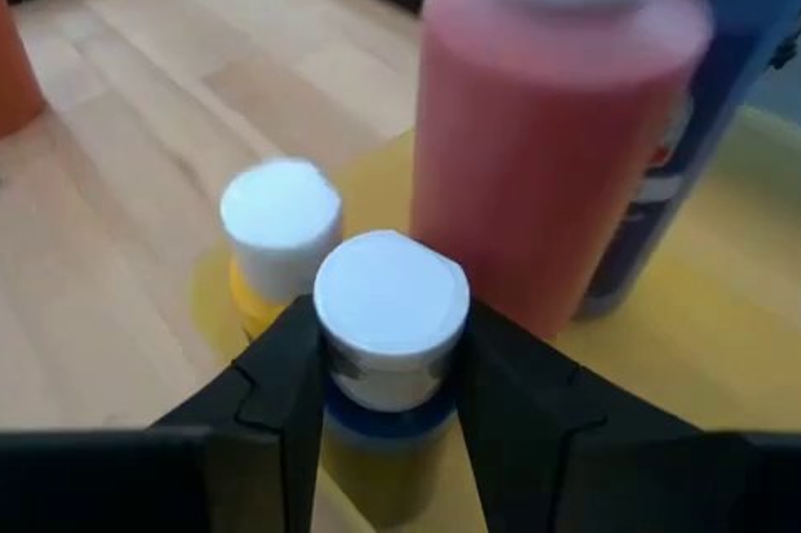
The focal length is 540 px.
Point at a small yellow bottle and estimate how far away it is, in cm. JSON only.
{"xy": [278, 229], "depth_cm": 11.3}
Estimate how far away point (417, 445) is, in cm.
10.2
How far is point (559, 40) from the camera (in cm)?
8.3
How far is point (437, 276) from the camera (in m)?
0.097
